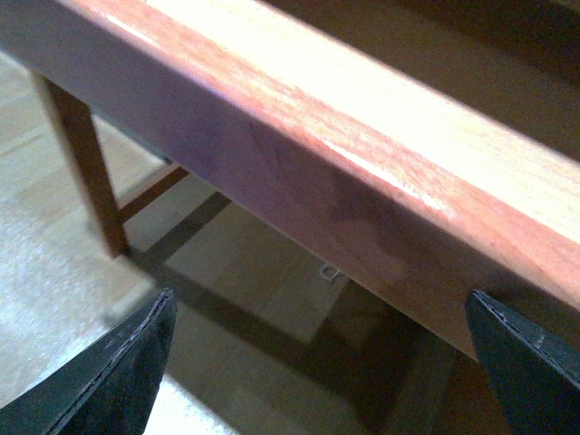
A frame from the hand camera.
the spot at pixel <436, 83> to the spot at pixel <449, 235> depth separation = 75 mm
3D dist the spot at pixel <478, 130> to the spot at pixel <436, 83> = 32 mm
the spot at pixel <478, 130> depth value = 152 mm
